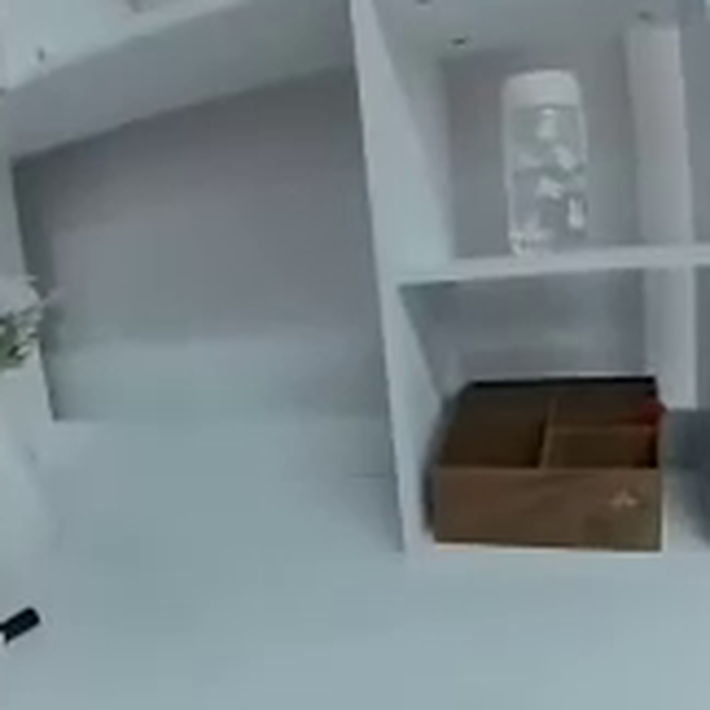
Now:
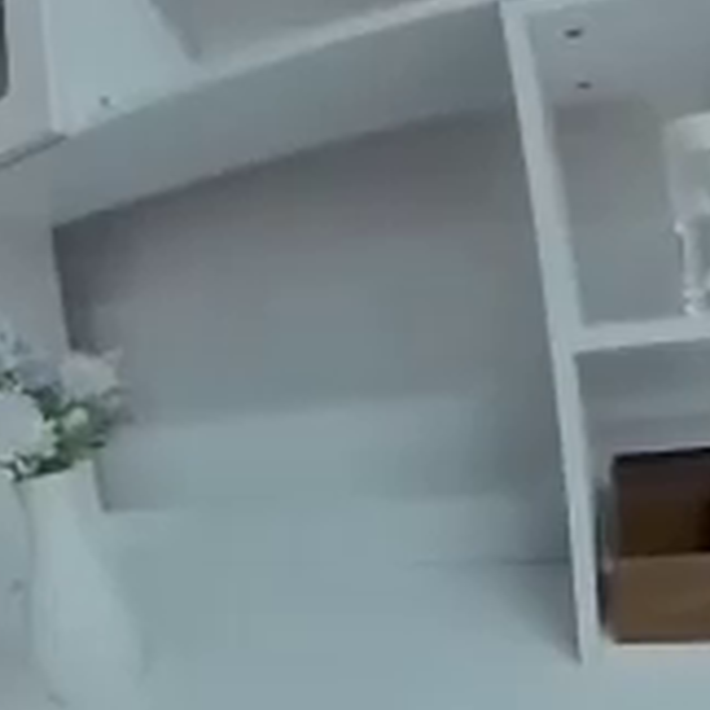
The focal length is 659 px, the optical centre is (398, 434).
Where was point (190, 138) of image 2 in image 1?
[115, 87]
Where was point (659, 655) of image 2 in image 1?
[471, 554]
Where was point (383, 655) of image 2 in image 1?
[251, 542]
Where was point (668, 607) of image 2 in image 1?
[479, 512]
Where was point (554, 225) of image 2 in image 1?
[384, 175]
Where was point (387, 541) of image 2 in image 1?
[288, 451]
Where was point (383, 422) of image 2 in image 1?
[295, 346]
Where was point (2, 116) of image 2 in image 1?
out of view
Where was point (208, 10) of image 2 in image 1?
out of view
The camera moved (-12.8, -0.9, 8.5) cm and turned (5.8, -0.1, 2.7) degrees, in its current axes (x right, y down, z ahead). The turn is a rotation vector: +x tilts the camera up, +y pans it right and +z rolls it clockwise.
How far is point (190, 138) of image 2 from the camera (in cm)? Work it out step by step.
Same point in image 1: (115, 87)
Lens distortion: too large to triangulate
Estimated depth ≈ 62.7 cm
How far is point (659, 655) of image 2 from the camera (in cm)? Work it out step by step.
Same point in image 1: (471, 554)
Lens distortion: too large to triangulate
Estimated depth ≈ 47.1 cm
